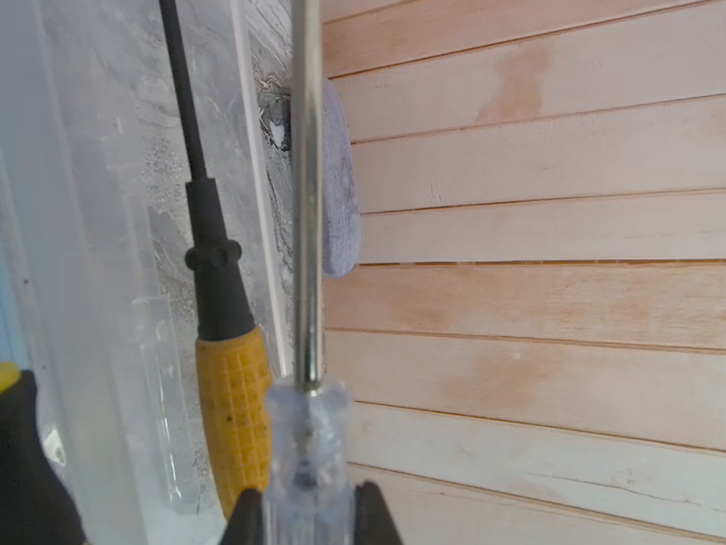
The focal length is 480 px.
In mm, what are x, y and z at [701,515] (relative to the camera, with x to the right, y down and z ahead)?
(269, 180, 439)

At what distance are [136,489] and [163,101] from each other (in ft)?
0.66

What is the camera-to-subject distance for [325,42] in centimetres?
50.4

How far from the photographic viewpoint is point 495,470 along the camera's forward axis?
1.622ft

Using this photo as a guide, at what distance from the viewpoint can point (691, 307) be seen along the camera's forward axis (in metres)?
0.42

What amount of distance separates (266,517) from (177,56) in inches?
4.26

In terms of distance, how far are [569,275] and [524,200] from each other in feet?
0.24

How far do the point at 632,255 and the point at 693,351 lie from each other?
82 mm

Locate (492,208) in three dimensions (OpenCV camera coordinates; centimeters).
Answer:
(11.7, -5.7, 46.5)

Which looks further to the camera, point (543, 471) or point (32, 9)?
point (543, 471)

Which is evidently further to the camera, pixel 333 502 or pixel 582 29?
pixel 582 29

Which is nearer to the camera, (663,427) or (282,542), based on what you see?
(282,542)

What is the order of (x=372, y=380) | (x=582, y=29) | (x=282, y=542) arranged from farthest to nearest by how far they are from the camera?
(x=372, y=380) → (x=582, y=29) → (x=282, y=542)

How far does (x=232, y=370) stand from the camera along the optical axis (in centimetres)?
13.4

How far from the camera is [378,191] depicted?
0.50 meters

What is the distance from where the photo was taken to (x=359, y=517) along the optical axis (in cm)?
8.4

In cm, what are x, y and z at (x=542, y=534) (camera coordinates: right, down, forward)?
(16.1, 22.4, 48.6)

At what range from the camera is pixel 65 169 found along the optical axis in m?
0.21

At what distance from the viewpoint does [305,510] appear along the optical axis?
0.09 m

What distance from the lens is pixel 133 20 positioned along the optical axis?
24.2 centimetres

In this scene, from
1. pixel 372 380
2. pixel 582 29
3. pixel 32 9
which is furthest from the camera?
pixel 372 380

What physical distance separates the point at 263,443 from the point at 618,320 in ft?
1.26

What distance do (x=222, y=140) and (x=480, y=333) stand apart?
29.8 cm
